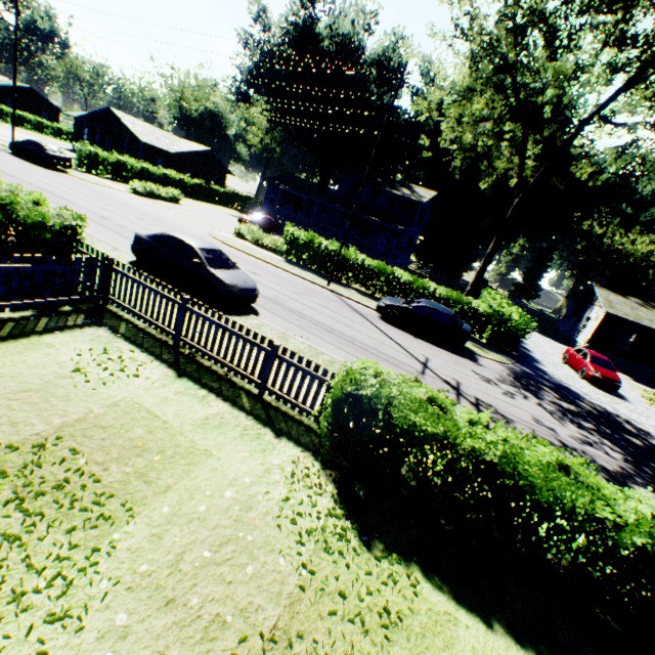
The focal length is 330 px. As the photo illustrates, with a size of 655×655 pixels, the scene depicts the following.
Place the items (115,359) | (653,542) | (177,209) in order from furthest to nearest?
(177,209)
(115,359)
(653,542)

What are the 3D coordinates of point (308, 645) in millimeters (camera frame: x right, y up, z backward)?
(-196, -3290, -3391)

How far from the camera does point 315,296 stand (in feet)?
55.9

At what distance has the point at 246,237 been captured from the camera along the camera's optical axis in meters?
25.3

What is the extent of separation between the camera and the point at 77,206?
1744cm

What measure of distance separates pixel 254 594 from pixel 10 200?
1062cm

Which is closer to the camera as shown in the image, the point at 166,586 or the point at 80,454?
the point at 166,586

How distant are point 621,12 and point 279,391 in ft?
77.0

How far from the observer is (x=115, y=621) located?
306 cm

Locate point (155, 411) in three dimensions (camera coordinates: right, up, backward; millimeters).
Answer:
(-2989, -1463, -5676)

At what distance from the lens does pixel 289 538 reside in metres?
4.38

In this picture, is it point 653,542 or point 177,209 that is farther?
point 177,209

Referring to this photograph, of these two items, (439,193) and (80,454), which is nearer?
(80,454)

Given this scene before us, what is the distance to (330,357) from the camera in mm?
10117

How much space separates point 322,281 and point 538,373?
13.3 m

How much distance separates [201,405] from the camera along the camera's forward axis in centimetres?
622

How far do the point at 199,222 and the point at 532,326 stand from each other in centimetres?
2481

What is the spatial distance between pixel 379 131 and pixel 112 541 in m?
62.3

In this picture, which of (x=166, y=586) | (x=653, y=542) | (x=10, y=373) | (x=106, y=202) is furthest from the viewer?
(x=106, y=202)

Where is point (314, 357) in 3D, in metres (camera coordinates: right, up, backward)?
(-0.38, -0.90, -9.73)

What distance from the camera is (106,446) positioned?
4727 millimetres

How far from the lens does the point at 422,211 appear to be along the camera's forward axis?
135ft

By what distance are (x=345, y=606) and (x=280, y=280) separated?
15.1 m
